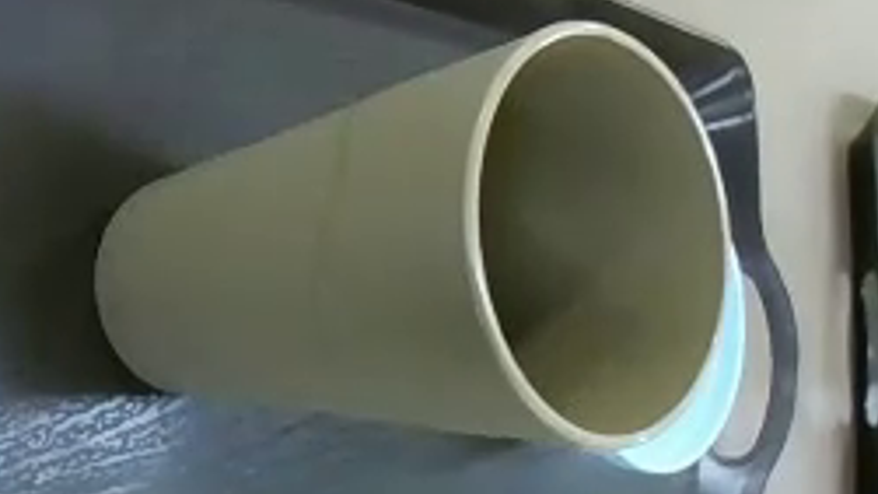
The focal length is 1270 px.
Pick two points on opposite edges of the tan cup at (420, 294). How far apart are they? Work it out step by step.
True size ≈ 7.7 cm
Endpoints: (400, 426), (458, 62)
Apparent size = sqrt((458 - 400)^2 + (426 - 62)^2) = 369 px
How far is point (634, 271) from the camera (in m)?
0.29
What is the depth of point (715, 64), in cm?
53.4
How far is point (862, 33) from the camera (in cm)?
67.8
